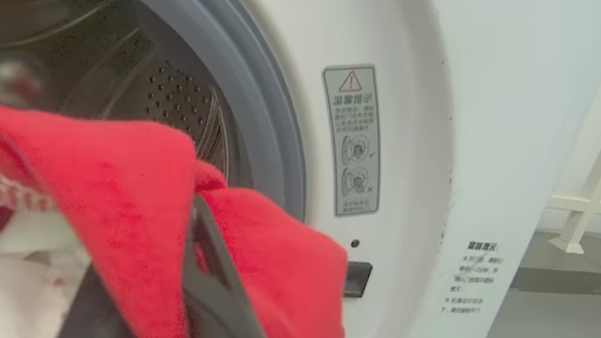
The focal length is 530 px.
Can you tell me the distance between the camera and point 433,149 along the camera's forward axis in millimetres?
284

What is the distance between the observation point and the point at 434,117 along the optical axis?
275 millimetres

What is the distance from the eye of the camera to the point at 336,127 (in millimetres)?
268

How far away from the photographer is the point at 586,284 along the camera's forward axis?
161.0cm

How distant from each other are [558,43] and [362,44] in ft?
0.311

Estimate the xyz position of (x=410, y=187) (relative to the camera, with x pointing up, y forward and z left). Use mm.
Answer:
(-9, 298, -54)

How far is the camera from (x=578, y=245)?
1.757m

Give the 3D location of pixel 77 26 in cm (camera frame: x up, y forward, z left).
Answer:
(13.1, 45.3, 20.2)

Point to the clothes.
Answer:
(117, 201)

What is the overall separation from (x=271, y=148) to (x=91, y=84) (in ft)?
1.001

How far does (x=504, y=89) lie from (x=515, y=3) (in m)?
0.040

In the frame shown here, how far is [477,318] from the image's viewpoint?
0.341 m

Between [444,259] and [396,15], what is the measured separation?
13.3 cm

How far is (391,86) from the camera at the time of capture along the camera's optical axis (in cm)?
26.9

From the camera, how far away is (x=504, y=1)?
258mm
